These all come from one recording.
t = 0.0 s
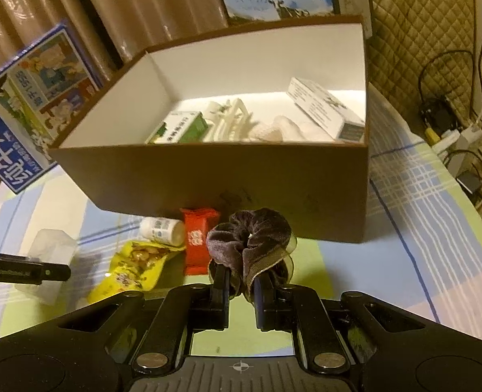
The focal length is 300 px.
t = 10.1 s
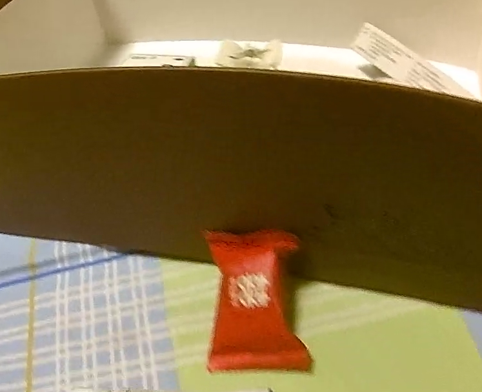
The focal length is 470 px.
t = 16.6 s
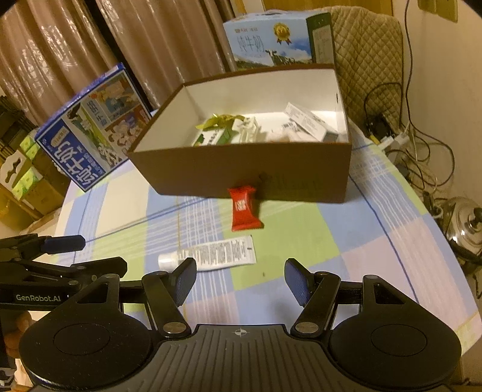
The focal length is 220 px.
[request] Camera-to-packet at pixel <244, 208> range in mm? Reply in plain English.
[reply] I'd estimate 327 mm.
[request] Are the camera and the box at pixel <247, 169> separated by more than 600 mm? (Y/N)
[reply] N
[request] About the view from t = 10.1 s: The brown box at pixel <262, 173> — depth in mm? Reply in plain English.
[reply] It's roughly 199 mm from the lens.
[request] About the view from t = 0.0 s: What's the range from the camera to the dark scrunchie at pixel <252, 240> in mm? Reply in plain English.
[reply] 138 mm, roughly.
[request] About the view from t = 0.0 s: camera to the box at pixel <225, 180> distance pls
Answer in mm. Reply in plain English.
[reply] About 240 mm from the camera.
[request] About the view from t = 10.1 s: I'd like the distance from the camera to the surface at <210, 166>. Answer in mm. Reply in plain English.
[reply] The camera is 203 mm from the surface at <210, 166>.
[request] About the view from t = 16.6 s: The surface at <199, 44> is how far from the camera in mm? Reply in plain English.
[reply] I'd say 1184 mm.
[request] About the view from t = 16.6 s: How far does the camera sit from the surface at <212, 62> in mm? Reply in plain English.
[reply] That's 1288 mm.
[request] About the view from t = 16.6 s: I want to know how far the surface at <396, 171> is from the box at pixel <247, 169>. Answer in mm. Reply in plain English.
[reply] It comes to 256 mm.
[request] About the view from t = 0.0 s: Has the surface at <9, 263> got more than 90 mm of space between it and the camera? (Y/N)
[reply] Y
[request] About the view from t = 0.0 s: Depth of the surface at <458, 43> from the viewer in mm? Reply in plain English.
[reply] That's 554 mm.
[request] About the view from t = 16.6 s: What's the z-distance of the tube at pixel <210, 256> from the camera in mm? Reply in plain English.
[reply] Somewhere near 315 mm.
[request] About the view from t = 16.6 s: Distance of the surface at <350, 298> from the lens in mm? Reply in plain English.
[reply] Roughly 80 mm.
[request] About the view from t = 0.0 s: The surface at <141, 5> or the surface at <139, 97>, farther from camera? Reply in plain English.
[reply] The surface at <141, 5>.
